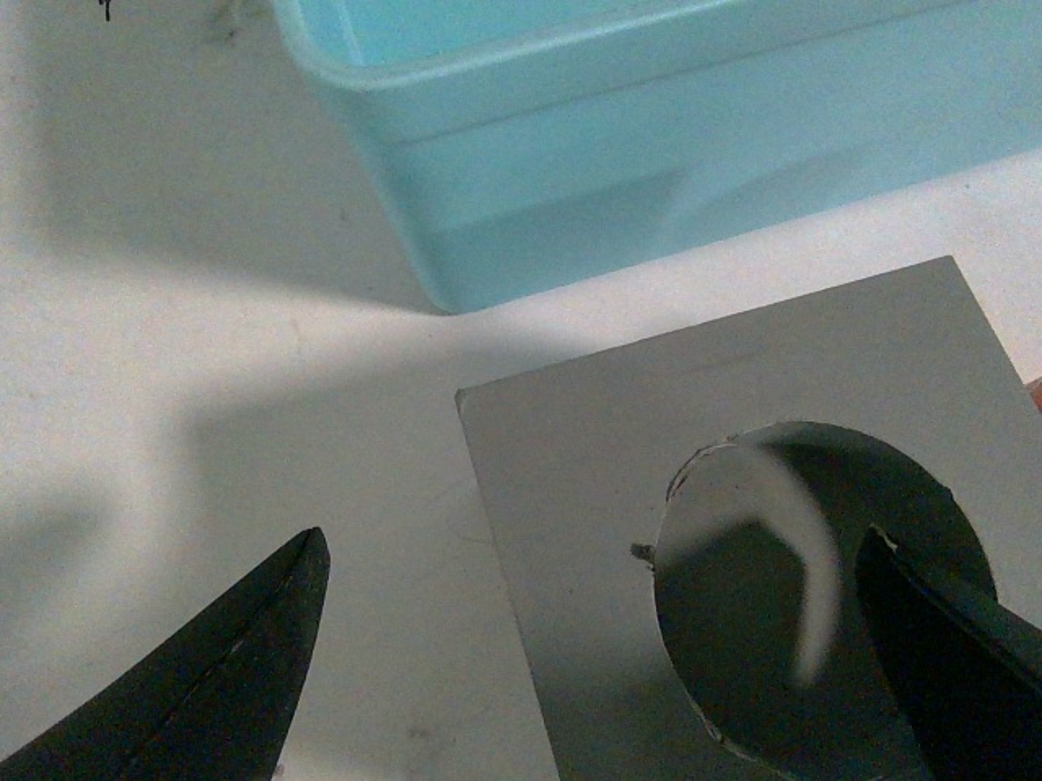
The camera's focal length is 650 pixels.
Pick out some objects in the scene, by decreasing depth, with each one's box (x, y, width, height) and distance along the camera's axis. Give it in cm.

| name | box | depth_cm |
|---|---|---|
| light blue plastic bin | [274, 0, 768, 311] | 11.8 |
| gray square board | [458, 259, 584, 522] | 10.0 |

